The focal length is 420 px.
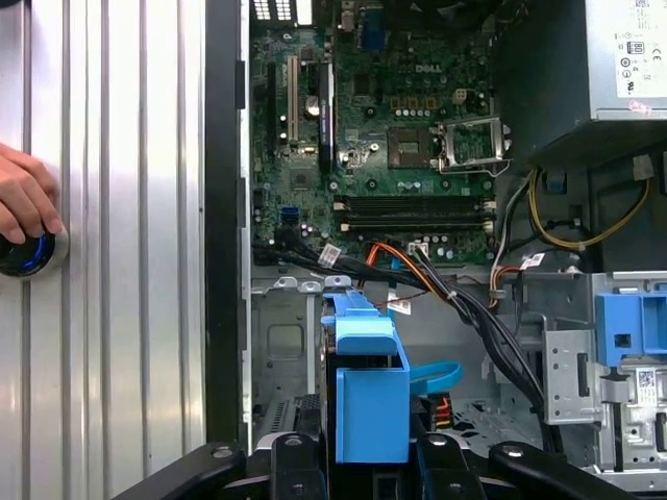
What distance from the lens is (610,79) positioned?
0.283 meters

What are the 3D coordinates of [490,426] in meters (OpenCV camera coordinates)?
(0.143, 0.155, 0.370)

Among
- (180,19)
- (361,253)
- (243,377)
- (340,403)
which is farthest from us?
(180,19)

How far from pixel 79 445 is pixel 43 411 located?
1.96 inches

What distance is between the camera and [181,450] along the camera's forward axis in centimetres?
41.5

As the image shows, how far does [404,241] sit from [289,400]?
0.196 m

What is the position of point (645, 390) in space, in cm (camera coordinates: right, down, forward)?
(20.8, 8.9, 27.0)

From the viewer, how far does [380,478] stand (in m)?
0.114

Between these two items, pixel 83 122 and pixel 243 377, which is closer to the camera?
pixel 243 377

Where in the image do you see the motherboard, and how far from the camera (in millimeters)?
[355,136], 418 millimeters

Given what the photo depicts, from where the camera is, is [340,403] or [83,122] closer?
[340,403]

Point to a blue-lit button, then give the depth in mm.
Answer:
[24, 256], 382 mm

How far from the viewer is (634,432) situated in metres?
0.270

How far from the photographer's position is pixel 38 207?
15.12 inches

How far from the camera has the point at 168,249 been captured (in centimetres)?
42.6

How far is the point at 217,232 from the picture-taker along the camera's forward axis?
25.2 cm

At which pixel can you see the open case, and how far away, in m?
(224,207), 0.253 m

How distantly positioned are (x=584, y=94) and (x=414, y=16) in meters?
0.158

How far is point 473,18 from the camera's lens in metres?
0.362

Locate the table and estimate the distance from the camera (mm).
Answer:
(125, 157), 429 mm

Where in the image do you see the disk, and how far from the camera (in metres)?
(368,401), 0.112 metres

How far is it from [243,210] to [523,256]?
0.999ft
